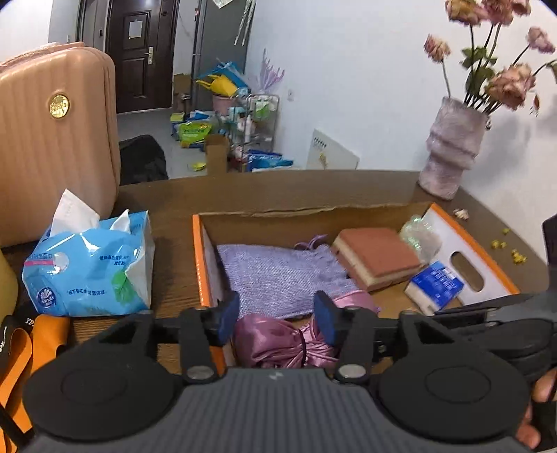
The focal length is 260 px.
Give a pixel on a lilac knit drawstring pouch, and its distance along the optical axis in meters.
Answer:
(279, 275), 0.236 meters

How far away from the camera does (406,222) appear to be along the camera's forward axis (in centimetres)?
32.3

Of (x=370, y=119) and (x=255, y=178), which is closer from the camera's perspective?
(x=255, y=178)

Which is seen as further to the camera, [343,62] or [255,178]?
[343,62]

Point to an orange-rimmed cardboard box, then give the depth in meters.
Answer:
(197, 258), 0.190 meters

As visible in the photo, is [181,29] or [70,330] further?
[181,29]

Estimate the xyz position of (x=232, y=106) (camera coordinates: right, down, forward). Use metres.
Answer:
(-0.401, -1.118, 2.085)

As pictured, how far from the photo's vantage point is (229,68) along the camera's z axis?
202.7 centimetres

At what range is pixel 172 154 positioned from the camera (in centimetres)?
229.1

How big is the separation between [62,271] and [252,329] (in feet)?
0.577

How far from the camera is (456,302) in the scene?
276mm

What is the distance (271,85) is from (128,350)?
2163 millimetres

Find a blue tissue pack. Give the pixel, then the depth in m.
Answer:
(91, 265), 0.182 m

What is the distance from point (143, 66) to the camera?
10.277ft

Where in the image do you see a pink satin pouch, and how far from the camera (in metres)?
[275,342], 0.168 metres

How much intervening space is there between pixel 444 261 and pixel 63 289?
44.6cm

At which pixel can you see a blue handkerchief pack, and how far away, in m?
(437, 286), 0.262 m

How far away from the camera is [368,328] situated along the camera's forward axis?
8.5 cm

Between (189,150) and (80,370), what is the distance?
2.627 m

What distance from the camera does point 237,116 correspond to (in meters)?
1.979

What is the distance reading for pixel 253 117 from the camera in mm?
1774

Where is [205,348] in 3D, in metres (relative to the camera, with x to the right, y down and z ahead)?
(-0.022, 0.035, 0.071)

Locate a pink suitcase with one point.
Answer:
[52, 139]
